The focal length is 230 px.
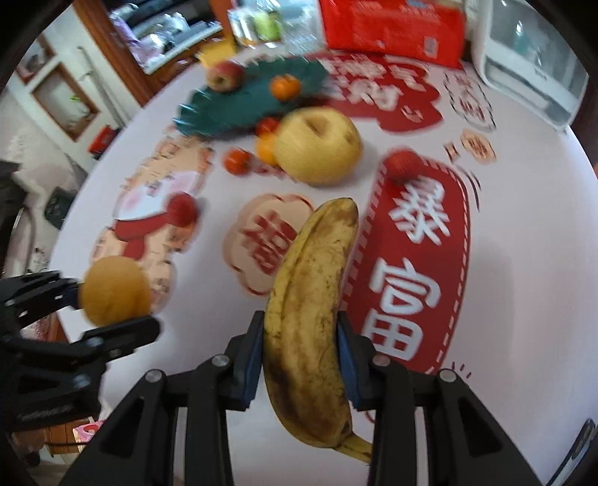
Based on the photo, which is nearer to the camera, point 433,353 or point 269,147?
point 433,353

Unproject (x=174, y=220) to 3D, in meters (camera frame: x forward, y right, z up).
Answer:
(0.198, -0.123, 0.037)

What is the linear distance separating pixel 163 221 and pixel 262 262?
0.140 metres

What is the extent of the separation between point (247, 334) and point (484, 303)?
0.176 m

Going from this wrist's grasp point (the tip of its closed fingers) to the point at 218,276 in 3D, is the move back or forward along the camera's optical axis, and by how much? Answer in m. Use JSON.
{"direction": "forward", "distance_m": 0.058}

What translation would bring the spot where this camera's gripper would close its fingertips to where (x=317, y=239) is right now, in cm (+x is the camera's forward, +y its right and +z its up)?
(-1.4, 0.8, 4.6)

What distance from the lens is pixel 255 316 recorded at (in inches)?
4.26

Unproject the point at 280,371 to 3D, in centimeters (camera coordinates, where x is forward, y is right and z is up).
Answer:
(8.9, -0.8, -4.9)

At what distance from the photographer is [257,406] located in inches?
5.66

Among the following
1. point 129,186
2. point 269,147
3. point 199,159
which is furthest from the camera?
point 129,186

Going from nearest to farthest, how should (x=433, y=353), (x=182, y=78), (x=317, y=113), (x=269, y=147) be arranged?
(x=433, y=353) → (x=317, y=113) → (x=269, y=147) → (x=182, y=78)

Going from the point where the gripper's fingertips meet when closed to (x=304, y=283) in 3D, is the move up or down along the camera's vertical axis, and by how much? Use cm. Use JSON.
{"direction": "up", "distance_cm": 2.5}

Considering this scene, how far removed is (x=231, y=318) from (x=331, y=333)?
0.103 m

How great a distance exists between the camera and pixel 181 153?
0.883ft

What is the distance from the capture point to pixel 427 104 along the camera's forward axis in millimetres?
225

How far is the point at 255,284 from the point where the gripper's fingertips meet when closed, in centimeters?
6.3

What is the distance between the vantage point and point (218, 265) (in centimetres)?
19.1

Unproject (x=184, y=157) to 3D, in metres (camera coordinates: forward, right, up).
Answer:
(0.262, -0.157, 0.136)

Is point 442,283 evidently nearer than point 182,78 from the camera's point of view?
Yes

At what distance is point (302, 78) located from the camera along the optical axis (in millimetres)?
269

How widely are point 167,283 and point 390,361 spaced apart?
20.3 centimetres

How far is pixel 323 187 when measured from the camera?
0.199 metres

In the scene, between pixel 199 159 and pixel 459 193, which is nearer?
pixel 459 193

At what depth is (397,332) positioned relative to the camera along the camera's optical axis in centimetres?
14.6

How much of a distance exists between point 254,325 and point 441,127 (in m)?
0.290

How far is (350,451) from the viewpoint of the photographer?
0.260ft

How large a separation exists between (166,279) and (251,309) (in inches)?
3.87
